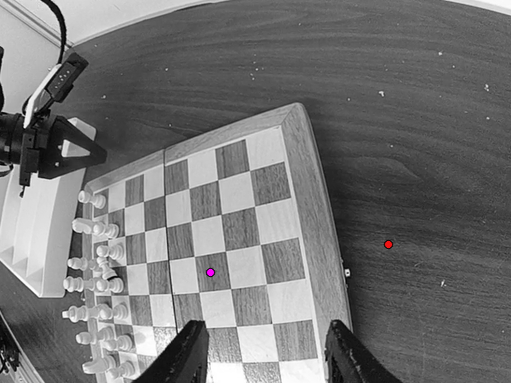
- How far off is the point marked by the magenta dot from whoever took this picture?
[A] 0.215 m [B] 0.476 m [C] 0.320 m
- A
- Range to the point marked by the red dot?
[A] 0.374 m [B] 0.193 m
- B
